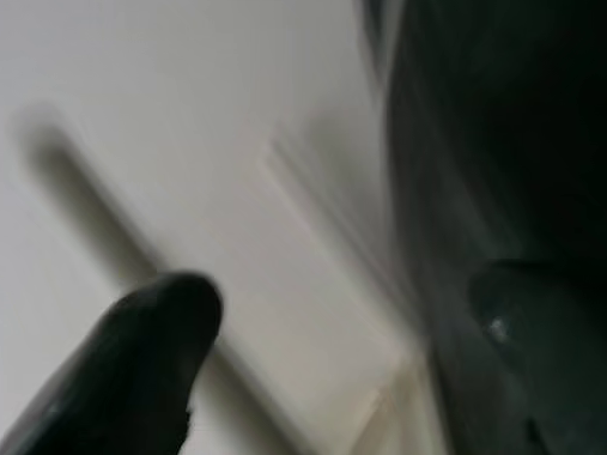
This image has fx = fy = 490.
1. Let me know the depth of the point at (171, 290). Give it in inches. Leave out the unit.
3
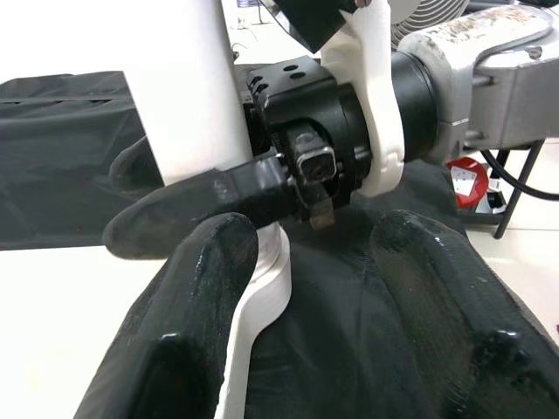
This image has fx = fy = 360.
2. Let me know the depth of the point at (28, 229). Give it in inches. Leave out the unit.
10
